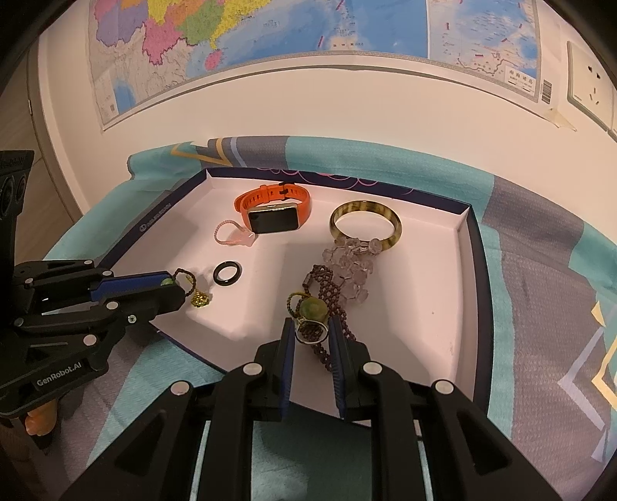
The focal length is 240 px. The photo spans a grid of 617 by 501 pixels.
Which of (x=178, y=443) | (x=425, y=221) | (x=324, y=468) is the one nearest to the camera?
(x=178, y=443)

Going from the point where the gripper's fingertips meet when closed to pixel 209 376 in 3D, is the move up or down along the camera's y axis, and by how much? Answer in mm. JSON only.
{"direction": "down", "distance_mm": 30}

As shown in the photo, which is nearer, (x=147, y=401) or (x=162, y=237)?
(x=147, y=401)

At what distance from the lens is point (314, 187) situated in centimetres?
22.4

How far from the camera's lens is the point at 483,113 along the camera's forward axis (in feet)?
0.526

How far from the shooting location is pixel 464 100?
162mm

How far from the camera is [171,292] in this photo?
12.4cm

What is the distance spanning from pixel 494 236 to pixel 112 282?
0.311 m

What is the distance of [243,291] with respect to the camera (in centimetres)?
16.4

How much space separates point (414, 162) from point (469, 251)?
0.125 meters

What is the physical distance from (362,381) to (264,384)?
1.36 inches

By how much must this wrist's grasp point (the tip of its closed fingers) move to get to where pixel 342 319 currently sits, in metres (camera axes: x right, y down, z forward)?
(0.018, -0.006, 0.005)

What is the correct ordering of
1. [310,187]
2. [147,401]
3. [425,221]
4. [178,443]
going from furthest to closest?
[310,187] → [425,221] → [147,401] → [178,443]

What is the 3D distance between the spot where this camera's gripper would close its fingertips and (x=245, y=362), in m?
0.045

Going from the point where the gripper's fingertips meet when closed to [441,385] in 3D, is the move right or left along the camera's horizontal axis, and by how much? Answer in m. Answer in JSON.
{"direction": "right", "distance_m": 0.044}

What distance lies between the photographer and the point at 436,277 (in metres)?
0.160

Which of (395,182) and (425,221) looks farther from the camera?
(395,182)

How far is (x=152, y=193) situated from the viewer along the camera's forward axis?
0.994ft

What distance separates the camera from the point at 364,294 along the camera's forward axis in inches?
5.76

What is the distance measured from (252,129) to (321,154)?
117 mm

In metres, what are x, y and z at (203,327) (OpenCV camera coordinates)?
(-0.073, 0.042, 0.146)

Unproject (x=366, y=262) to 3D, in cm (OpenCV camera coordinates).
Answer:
(3.8, -0.3, 15.7)

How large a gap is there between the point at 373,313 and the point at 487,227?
0.159 m

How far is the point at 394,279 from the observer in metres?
0.162

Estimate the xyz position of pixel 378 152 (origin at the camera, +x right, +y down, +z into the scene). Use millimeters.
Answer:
(78, -129, 237)

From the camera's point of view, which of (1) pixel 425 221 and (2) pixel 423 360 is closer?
(2) pixel 423 360

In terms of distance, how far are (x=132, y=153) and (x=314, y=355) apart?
24.83 inches
